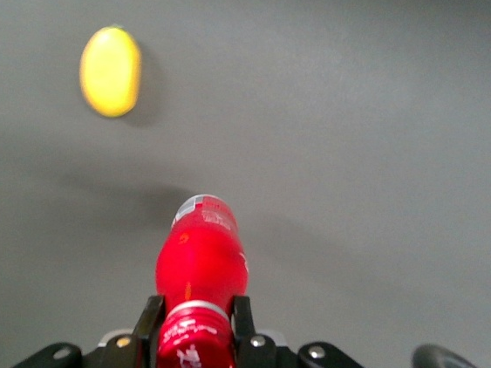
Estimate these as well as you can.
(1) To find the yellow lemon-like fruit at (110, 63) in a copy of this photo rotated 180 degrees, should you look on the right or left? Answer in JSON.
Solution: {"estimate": "right"}
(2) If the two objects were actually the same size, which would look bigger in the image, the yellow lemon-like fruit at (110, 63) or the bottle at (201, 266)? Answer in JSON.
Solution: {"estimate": "the bottle"}
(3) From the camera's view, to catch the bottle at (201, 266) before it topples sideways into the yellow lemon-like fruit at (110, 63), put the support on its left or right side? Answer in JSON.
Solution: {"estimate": "left"}
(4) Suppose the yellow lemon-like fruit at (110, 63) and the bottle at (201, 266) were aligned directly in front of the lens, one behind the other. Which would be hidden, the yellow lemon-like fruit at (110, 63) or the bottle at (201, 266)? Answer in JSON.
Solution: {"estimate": "the yellow lemon-like fruit"}
